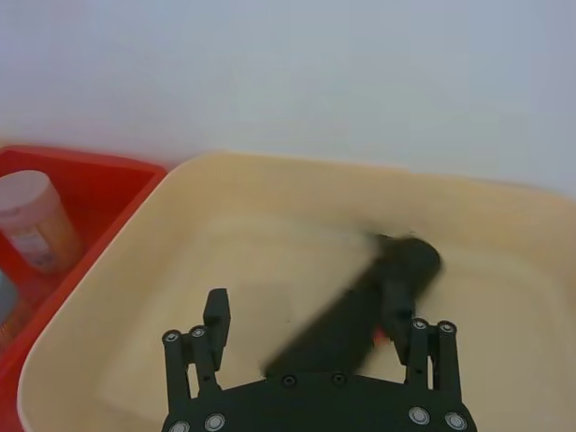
Prompt: Which is the closer of the two, the surface at (179, 79) or the surface at (150, 136)? Answer in JSON.
Response: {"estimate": "surface at (179, 79)"}

Prompt: Please tell me the depth of the surface at (509, 406) as seen from the camera. (Unit: meters) Answer in JSON.
Response: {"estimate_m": 0.254}

Prompt: For this photo, is the surface at (475, 127) or the surface at (183, 289) closer to the camera? Answer in JSON.
Response: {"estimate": "surface at (475, 127)"}

Prompt: Given 0.5m, is the surface at (79, 293) nearer the camera than that? Answer in JSON.
Response: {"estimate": true}

